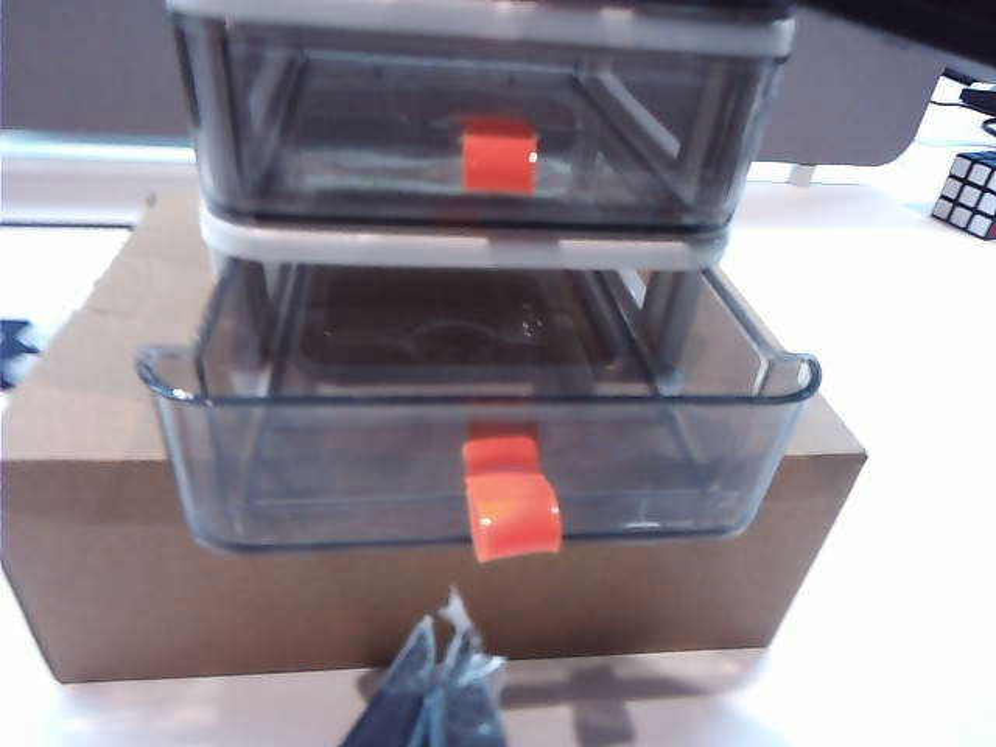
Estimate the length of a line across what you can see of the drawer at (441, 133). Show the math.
True size ≈ 12.6 cm
Edge pixels: (193, 132), (757, 135)
Apparent size = √((757 - 193)² + (135 - 132)²) = 564 px
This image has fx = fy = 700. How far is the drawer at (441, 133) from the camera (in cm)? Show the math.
Distance from the camera = focal length · true size / apparent size = 700 · 12.6 / 564 = 15.6 cm
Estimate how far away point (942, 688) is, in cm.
25.0
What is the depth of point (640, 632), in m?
0.239
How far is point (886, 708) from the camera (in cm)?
24.2
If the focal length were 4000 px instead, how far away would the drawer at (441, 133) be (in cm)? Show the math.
Distance from the camera = focal length · true size / apparent size = 4000 · 12.6 / 564 = 89.4 cm
